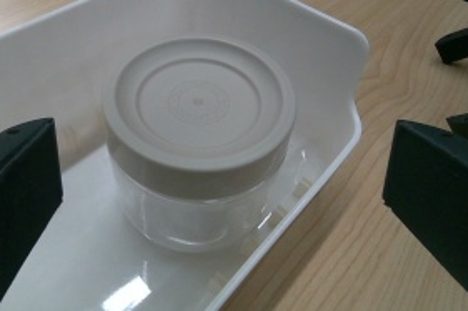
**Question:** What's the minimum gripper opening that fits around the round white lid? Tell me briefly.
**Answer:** Roughly 0.072 meters.

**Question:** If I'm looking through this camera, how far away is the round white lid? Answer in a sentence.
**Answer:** The depth is 0.147 meters.

